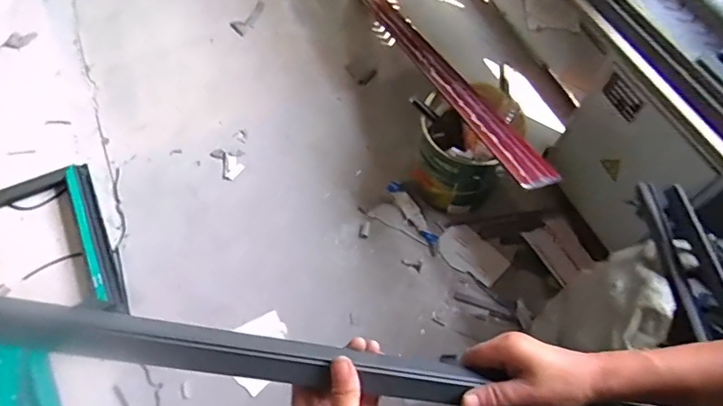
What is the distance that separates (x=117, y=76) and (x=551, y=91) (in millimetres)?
1738

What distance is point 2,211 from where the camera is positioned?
168.9 centimetres

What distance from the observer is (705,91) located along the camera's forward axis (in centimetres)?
97.1

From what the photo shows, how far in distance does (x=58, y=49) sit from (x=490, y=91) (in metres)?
1.815

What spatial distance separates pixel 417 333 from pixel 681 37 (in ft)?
3.270

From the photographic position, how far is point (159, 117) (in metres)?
1.905

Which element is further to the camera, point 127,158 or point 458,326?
point 127,158

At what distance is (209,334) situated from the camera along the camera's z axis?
403mm

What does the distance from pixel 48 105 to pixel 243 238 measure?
101.0 centimetres

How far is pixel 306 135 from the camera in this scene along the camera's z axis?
6.142ft

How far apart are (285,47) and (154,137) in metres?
0.671

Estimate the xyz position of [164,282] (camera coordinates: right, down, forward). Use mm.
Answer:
(-609, 245, 1541)

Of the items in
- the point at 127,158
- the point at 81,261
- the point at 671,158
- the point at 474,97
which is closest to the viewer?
the point at 671,158

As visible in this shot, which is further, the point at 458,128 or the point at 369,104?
the point at 369,104

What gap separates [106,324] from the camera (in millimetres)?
372

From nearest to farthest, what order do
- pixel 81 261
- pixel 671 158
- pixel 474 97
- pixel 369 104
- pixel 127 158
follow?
pixel 671 158 → pixel 474 97 → pixel 81 261 → pixel 127 158 → pixel 369 104

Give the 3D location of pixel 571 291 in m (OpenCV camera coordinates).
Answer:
(0.442, 0.186, 1.049)

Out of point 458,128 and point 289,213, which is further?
point 289,213

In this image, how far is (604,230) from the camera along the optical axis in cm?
145.7

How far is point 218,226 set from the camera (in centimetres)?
164.5

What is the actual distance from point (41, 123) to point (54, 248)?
55.8cm

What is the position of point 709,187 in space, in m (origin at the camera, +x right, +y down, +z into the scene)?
(0.745, -0.034, 1.066)

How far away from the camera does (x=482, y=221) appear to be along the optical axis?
1.646 metres
